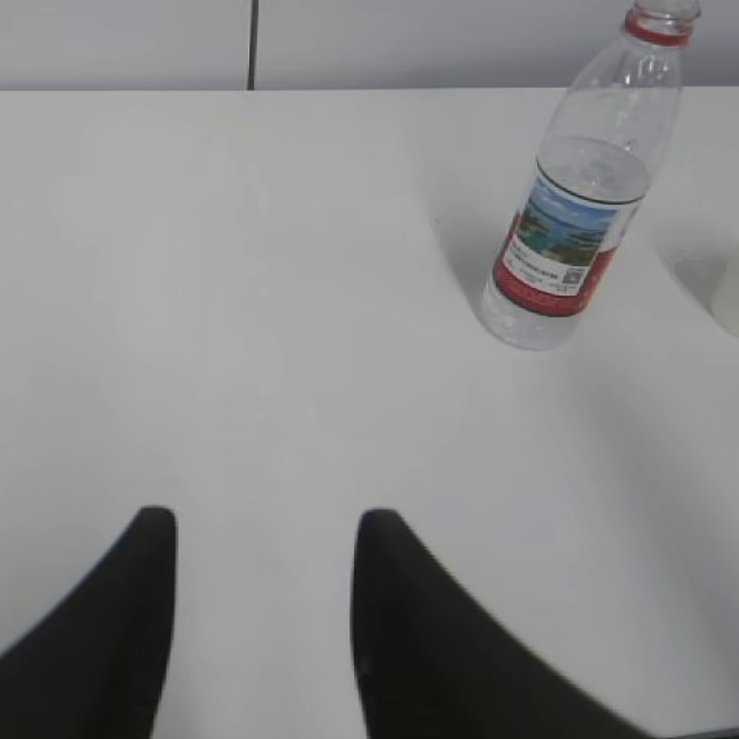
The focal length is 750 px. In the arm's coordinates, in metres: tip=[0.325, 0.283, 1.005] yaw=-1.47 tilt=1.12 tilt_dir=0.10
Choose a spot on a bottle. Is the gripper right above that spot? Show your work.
Bottle: pixel (570, 208)
Where the gripper would land: below the image
Error right in the image ≈ 0.166 m
Error up in the image ≈ 0.283 m
Image right, in the arm's axes = (cos(yaw), sin(yaw)) = (cos(-1.47), sin(-1.47)) = (0.101, -0.995)
Image up, in the arm's axes = (-sin(yaw), cos(yaw)) = (0.995, 0.101)
Move = error right × image right + error up × image up = 0.166 × (0.101, -0.995) + 0.283 × (0.995, 0.101) = (0.298, -0.137) m
Target = tip + move = (0.325, 0.283) + (0.298, -0.137) = (0.623, 0.146) m
Length of the move = √(0.298² + (-0.137)²) = 0.328 m
Lined up (within 0.02 m)? 0.328 ≥ 0.02, so no
